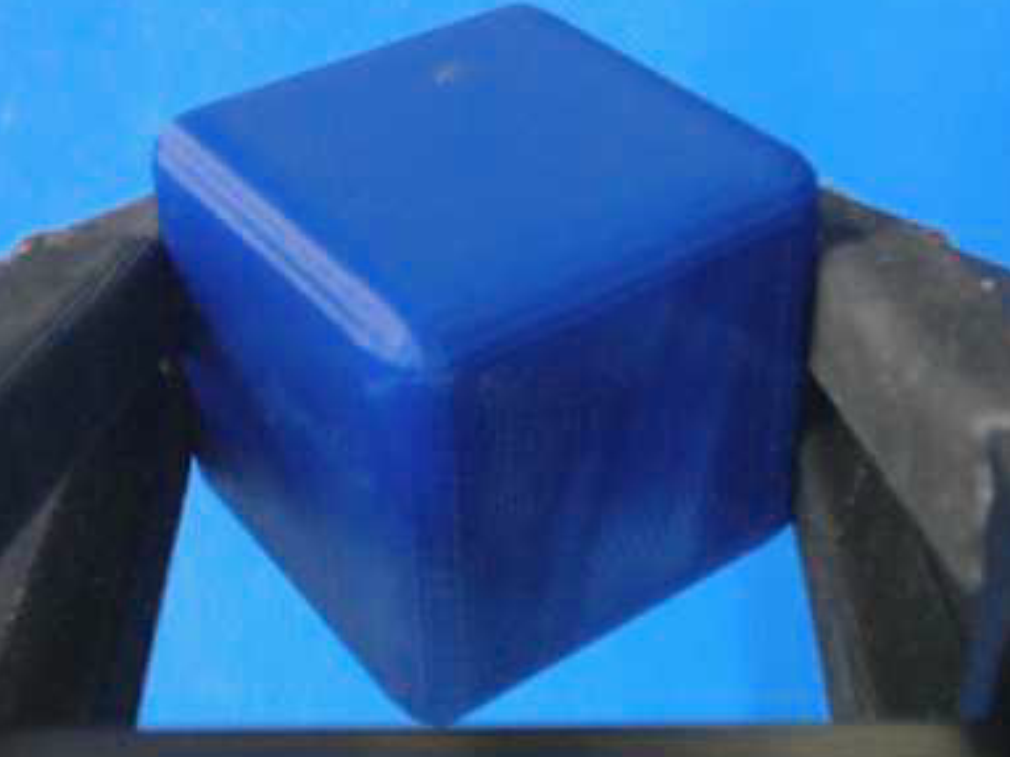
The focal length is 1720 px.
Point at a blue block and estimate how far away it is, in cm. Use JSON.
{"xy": [499, 272], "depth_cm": 11.3}
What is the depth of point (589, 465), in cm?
12.1
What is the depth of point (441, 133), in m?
0.131
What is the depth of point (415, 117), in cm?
13.3
